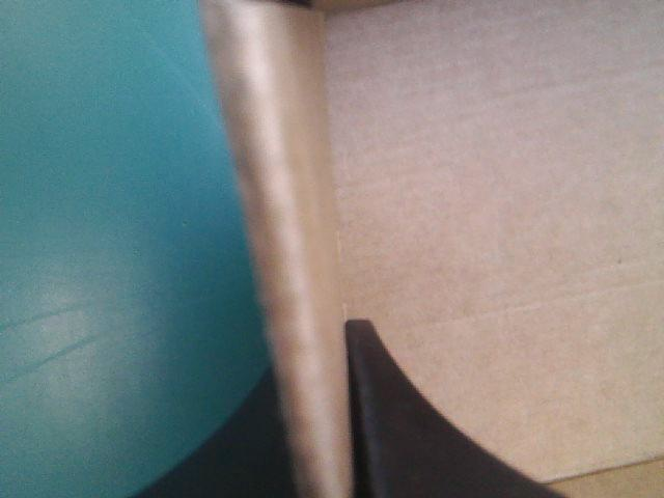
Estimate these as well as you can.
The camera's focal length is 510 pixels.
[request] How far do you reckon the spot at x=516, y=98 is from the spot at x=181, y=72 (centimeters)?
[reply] 13 cm
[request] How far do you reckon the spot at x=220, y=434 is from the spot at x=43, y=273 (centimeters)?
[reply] 17 cm
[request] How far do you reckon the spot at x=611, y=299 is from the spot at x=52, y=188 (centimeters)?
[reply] 22 cm
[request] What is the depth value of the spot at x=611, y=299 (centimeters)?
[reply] 19 cm
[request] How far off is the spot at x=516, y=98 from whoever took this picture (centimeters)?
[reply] 17 cm
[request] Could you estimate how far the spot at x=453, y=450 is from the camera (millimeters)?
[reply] 68 mm
